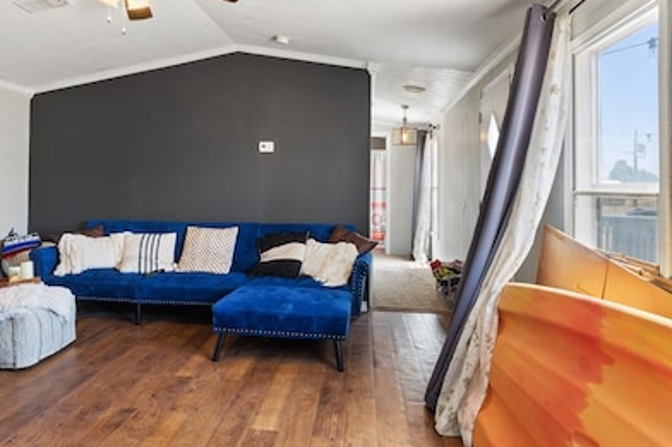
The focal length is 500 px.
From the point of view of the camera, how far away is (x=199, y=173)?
513 cm

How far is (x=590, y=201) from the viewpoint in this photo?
109 inches

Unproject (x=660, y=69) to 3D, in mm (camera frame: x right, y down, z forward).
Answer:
(1220, -595, 1973)

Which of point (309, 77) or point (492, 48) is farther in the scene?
point (309, 77)

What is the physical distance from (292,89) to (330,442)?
3509 millimetres

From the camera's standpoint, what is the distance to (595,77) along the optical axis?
8.97 ft

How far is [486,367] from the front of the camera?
2.53 m

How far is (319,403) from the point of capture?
2.98m

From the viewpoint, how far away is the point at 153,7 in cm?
363

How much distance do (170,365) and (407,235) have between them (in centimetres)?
634

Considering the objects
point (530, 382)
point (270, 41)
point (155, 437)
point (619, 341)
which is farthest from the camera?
point (270, 41)

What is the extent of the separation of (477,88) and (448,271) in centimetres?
183

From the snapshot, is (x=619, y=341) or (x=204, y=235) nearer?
(x=619, y=341)

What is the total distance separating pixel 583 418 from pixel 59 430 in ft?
7.67

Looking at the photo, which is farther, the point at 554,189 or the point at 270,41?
the point at 270,41

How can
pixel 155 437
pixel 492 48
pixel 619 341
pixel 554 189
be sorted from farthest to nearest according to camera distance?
pixel 492 48 → pixel 554 189 → pixel 155 437 → pixel 619 341

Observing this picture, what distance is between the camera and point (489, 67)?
4317mm

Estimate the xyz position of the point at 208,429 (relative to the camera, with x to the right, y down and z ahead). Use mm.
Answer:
(-658, 1027, 2605)

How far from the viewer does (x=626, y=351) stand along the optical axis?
1.47 meters

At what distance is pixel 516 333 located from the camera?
2202 mm

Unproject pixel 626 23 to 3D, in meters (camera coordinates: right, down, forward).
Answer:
(1.27, -0.89, 2.26)

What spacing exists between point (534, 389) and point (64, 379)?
2700mm

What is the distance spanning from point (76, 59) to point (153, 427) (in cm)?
352
